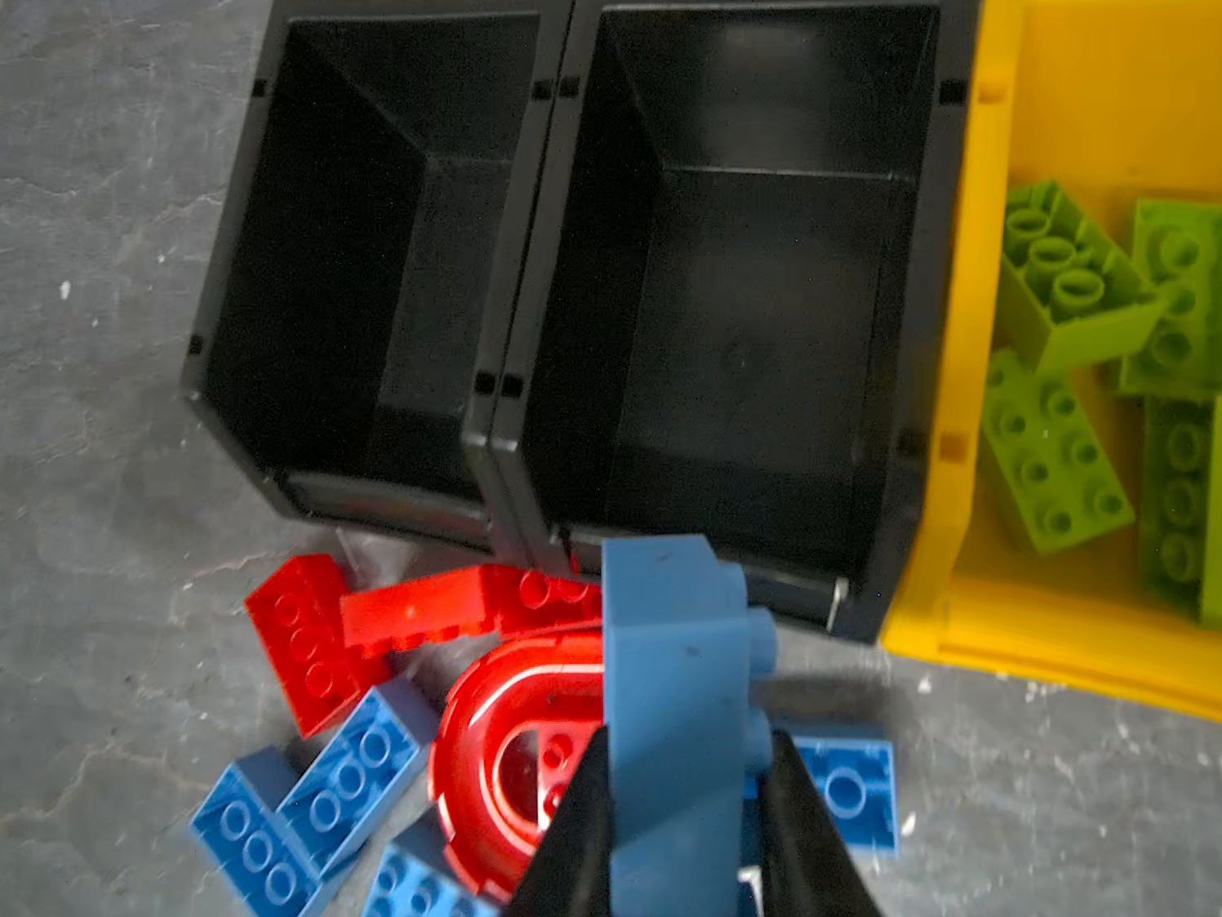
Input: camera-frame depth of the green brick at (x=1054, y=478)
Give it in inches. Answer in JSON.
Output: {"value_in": 7.0}
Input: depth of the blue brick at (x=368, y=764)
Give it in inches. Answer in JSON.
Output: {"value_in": 8.6}
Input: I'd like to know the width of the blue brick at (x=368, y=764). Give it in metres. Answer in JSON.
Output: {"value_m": 0.036}
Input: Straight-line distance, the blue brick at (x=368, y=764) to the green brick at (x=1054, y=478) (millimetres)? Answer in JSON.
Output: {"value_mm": 272}
